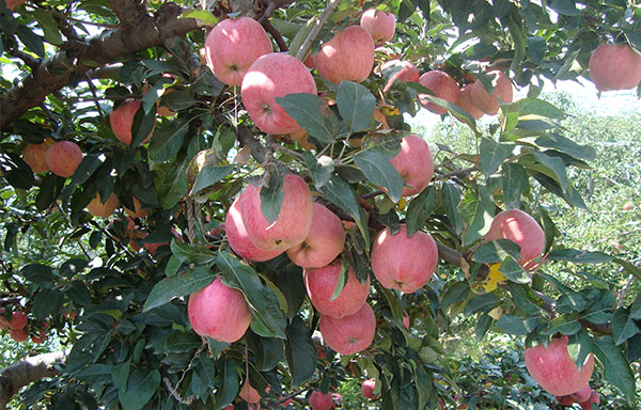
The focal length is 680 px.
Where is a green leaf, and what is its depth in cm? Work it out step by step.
Position in the image: (253, 296)
Opposite edges: (221, 251), (283, 337)
Size in pixels = sqrt((283 - 221)**2 + (337 - 251)**2) = 106 px
Real size ~ 10.6 cm
Distance from the camera = focal length * real size / size in pixels = 680 * 10.6 / 106 = 68.0 cm
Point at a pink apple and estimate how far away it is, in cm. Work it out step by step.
Position in the image: (272, 87)
Opposite edges: (263, 131), (285, 53)
Size in pixels = sqrt((285 - 263)**2 + (131 - 53)**2) = 81 px
Real size ~ 8.2 cm
Distance from the camera = focal length * real size / size in pixels = 680 * 8.2 / 81 = 68.8 cm
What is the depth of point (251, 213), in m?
0.654
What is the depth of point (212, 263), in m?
0.710
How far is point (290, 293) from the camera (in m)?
0.812
